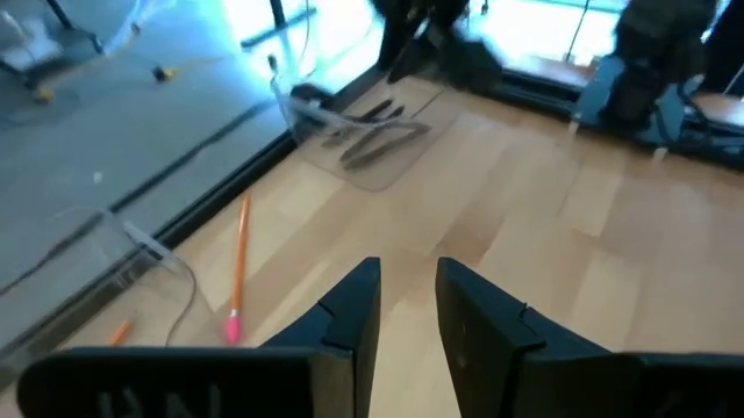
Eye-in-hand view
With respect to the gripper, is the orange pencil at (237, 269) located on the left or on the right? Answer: Left.
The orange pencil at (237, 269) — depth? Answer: ~15.3 inches.
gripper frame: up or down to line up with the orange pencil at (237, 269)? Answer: Down.
